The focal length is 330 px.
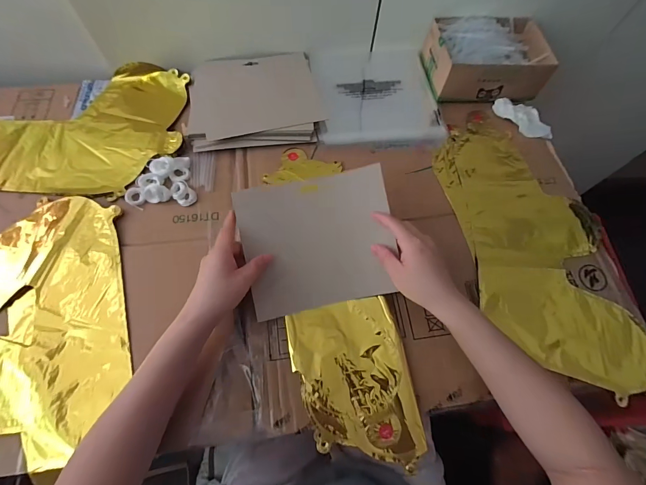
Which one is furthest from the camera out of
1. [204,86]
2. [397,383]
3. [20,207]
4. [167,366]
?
[204,86]

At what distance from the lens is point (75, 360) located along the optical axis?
384 mm

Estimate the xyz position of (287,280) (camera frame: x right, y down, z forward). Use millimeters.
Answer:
(-46, 49, 424)

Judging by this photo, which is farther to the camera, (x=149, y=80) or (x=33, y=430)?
(x=149, y=80)

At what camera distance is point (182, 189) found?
0.475m

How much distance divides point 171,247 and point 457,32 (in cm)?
57.1

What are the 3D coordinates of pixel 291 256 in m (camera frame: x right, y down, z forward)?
(-0.041, 0.018, 0.425)

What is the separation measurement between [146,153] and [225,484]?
1.665 feet

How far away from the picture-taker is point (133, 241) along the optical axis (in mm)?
446

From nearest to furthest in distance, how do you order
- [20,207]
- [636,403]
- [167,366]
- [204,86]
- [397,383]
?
1. [167,366]
2. [397,383]
3. [20,207]
4. [204,86]
5. [636,403]

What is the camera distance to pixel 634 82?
93.4cm

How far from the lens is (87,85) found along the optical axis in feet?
1.858

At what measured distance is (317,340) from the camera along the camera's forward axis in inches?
15.98

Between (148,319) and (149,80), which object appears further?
(149,80)

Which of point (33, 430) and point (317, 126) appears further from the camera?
point (317, 126)

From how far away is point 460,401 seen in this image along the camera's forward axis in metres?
0.395

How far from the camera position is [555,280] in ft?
1.501

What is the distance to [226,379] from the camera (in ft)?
1.279

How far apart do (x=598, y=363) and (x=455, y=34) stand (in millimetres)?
536

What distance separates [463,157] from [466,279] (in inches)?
8.07

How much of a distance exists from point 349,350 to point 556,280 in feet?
1.020

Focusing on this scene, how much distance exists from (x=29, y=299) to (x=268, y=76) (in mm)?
490

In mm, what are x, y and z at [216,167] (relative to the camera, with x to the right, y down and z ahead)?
(-164, -116, 506)
